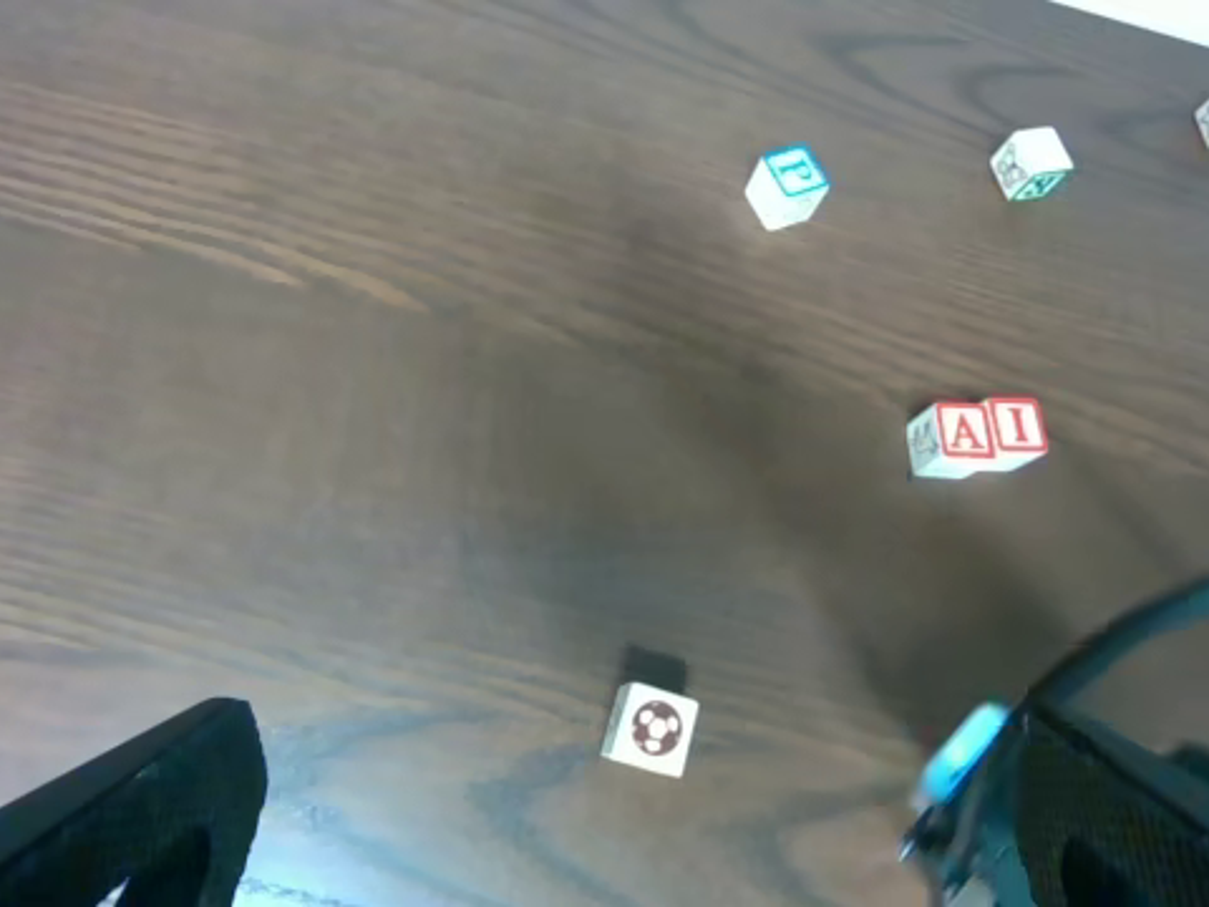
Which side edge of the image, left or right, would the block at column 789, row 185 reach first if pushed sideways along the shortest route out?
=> right
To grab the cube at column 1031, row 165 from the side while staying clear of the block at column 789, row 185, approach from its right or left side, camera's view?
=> right
